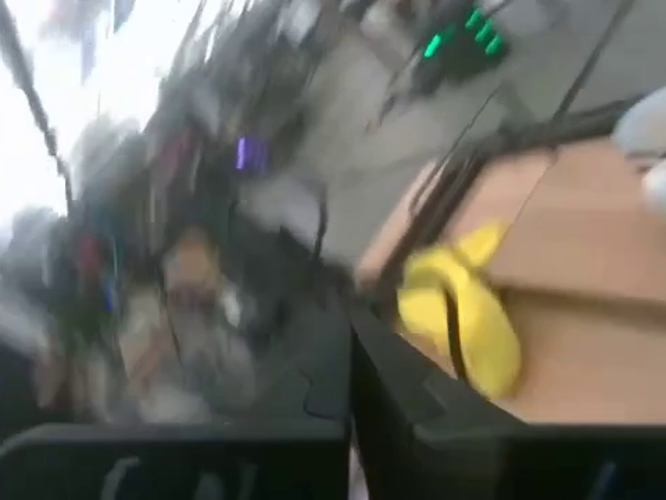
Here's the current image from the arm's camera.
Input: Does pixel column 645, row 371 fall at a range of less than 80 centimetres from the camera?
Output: Yes
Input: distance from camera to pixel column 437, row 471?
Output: 5.2 centimetres
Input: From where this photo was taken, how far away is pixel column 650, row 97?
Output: 39.7 centimetres
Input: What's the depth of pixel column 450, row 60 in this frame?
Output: 328.5 centimetres
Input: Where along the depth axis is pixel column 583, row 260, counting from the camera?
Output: 48.0 centimetres
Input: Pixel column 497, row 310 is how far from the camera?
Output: 52.0 centimetres
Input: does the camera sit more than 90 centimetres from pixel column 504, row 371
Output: No
